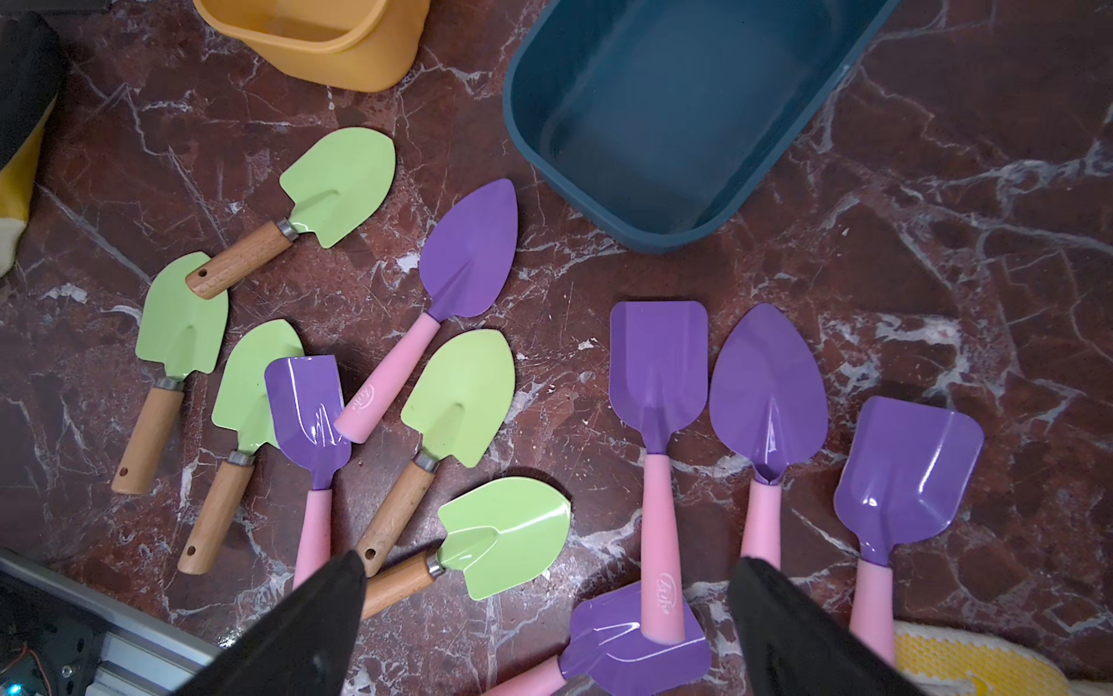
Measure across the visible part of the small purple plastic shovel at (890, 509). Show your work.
Real size ≈ 13.3 cm
Edges: (851, 612), (930, 406)
Size in the image = √((930 - 851)² + (612 - 406)²) = 221 px
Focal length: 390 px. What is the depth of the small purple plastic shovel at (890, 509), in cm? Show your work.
Depth = focal length × real size / size in the image = 390 × 13.3 / 221 = 23.5 cm
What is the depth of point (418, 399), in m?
0.306
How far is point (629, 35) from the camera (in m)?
0.297
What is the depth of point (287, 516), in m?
0.328
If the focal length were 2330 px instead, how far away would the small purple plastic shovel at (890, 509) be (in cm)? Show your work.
Depth = focal length × real size / size in the image = 2330 × 13.3 / 221 = 140.2 cm
